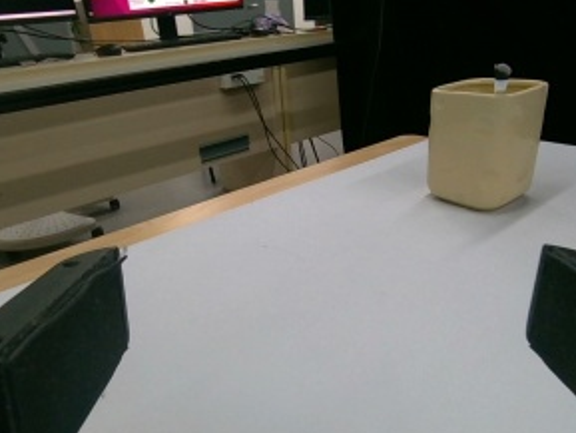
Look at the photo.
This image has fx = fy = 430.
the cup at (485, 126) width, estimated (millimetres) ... 96
